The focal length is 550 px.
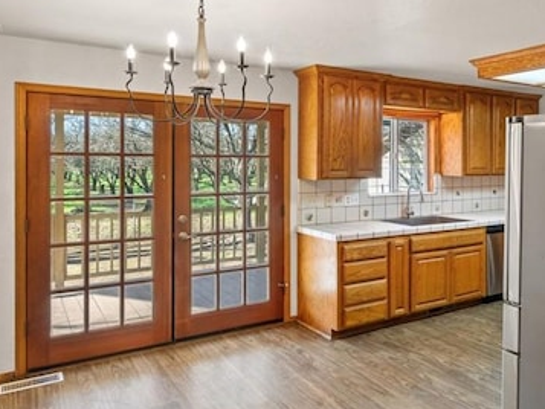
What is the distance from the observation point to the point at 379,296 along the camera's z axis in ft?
14.8

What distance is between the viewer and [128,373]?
375cm

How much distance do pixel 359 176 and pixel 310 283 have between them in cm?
103

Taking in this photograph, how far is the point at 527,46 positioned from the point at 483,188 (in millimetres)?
2772

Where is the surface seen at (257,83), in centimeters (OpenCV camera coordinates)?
(-11, -97, 459)

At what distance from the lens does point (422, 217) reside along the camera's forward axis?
18.6 ft

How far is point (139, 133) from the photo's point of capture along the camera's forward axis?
13.7 feet

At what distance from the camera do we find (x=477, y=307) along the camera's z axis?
5182mm

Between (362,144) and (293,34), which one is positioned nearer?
(293,34)

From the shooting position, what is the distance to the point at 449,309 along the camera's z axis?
5.04 metres

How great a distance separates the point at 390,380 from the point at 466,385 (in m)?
0.49

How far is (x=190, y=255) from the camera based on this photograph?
4374 mm

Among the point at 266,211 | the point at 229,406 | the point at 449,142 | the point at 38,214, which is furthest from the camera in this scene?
the point at 449,142

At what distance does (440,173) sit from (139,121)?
3253 mm

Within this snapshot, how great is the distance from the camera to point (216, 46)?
389 centimetres

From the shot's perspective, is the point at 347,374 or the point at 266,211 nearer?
the point at 347,374

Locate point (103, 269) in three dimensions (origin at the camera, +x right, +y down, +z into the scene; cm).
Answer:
(-119, 47, 406)

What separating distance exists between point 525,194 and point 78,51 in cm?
306

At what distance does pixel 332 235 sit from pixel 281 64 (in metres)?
1.42

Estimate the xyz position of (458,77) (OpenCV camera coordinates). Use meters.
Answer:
(1.71, -1.17, 5.02)

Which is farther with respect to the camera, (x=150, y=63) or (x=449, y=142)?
(x=449, y=142)

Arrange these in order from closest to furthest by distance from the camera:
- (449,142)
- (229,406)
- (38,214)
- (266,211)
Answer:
(229,406)
(38,214)
(266,211)
(449,142)

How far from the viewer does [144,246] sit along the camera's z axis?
4187 mm
